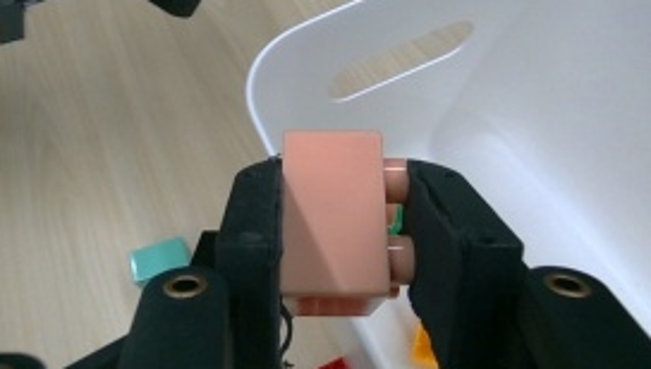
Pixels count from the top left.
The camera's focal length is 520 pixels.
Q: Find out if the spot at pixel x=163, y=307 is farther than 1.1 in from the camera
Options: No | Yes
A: Yes
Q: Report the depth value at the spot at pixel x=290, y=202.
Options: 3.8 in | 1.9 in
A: 3.8 in
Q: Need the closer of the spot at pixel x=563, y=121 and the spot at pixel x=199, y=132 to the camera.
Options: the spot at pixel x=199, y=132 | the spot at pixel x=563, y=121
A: the spot at pixel x=563, y=121
